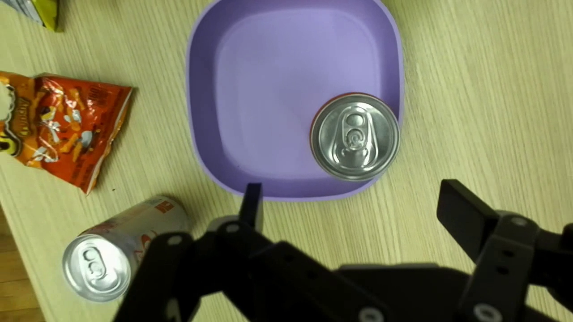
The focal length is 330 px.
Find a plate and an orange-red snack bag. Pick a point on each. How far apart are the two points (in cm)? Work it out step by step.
Plate: at (287, 67), depth ≈ 30.6 cm
Orange-red snack bag: at (85, 129), depth ≈ 30.3 cm
Difference in the image plane ≈ 19.5 cm
Depth difference = 30.6 - 30.3 = 0.3 cm
Total distance = sqrt(difference in the image plane^2 + depth difference^2) = sqrt(19.5^2 + 0.3^2) = 19.5 cm
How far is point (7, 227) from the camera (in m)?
1.189
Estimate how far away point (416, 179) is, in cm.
30.8
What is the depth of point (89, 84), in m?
0.297
